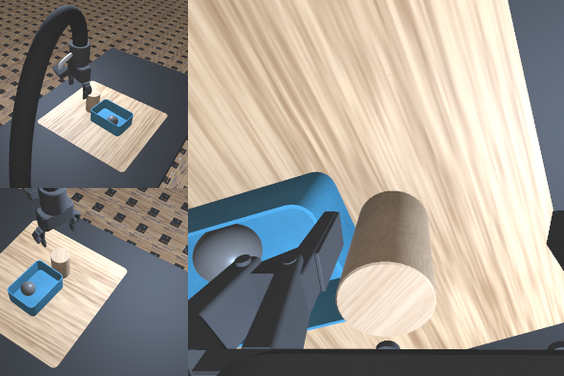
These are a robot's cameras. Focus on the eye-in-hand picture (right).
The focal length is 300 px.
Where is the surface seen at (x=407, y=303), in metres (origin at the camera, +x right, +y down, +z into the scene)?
(0.018, 0.063, 0.161)

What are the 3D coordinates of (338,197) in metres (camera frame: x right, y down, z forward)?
(-0.026, 0.007, 0.227)

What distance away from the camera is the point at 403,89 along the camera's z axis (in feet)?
0.63

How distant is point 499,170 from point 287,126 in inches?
6.02

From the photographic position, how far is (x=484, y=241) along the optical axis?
0.24 m

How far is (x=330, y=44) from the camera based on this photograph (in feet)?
0.61

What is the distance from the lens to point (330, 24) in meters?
0.18

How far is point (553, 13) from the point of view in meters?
0.16

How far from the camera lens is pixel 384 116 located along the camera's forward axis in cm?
20.2

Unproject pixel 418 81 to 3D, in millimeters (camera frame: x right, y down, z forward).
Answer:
(28, -69, 189)

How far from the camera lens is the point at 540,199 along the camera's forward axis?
0.706ft

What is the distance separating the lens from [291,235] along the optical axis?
0.25 m

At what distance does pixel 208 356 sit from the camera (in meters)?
0.07
